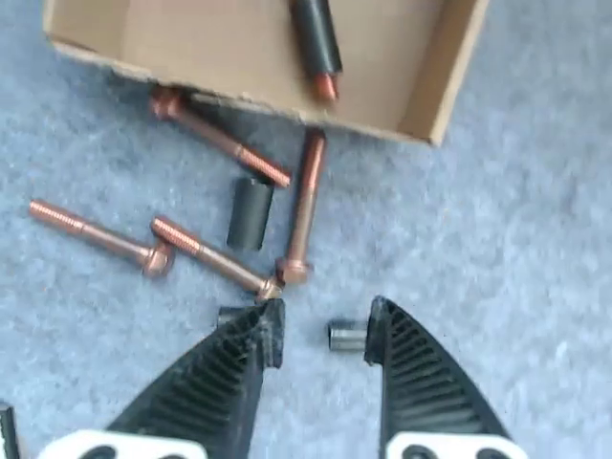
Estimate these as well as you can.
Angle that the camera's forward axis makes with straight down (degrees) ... 13
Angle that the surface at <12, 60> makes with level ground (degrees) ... 0
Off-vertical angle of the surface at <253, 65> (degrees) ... 88
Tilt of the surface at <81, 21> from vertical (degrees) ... 2
